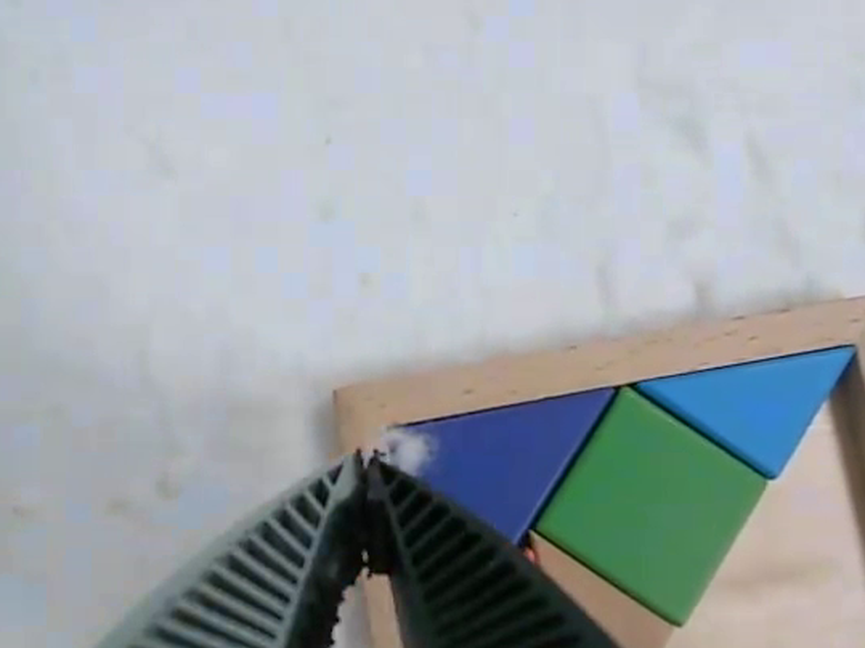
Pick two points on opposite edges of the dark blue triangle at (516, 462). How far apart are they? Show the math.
True size ≈ 2.4 cm
Edge pixels: (506, 407), (529, 525)
Size in the image = √((529 − 506)² + (525 − 407)²) = 120 px
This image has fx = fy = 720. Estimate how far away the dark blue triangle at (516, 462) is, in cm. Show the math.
Distance from the camera = focal length × true size ÷ size in the image = 720 × 2.4 ÷ 120 = 14.4 cm
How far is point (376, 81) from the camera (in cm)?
16.7
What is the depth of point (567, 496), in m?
0.148
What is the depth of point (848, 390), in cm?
15.8
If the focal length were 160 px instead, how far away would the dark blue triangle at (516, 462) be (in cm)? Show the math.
Distance from the camera = focal length × true size ÷ size in the image = 160 × 2.4 ÷ 120 = 3.2 cm
